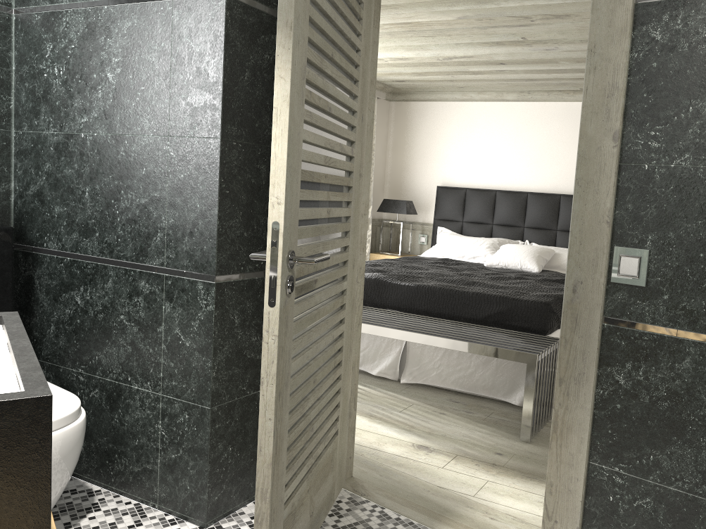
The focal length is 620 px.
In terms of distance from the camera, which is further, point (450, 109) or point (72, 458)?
point (450, 109)

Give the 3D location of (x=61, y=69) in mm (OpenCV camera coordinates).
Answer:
(-1312, -893, 3034)

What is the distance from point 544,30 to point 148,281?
341 centimetres

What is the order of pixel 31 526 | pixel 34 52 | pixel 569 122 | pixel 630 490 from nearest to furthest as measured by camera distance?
pixel 31 526 < pixel 630 490 < pixel 34 52 < pixel 569 122

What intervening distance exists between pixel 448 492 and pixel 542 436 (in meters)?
1.04

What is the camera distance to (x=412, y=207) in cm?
769

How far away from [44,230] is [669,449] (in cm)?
291

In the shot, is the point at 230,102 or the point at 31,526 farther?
the point at 230,102

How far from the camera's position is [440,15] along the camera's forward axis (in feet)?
14.5

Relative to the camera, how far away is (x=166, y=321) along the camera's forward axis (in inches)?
109

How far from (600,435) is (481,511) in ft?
3.09

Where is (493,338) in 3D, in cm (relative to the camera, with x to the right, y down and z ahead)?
(93, 50, 401)

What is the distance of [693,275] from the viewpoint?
1.90 meters

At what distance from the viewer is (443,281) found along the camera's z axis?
5.11m

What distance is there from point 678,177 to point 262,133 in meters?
1.69

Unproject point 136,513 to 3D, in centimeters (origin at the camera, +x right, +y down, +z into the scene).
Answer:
(-93, 108, 285)

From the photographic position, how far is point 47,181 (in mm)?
3143

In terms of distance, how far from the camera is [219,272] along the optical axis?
8.56 ft

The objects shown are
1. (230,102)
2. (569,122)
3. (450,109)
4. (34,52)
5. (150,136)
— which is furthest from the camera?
(450,109)

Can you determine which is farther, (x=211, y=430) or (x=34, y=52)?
(x=34, y=52)

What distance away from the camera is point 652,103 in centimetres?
197

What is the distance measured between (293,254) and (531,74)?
192 inches

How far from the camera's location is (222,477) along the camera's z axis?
2.76 meters
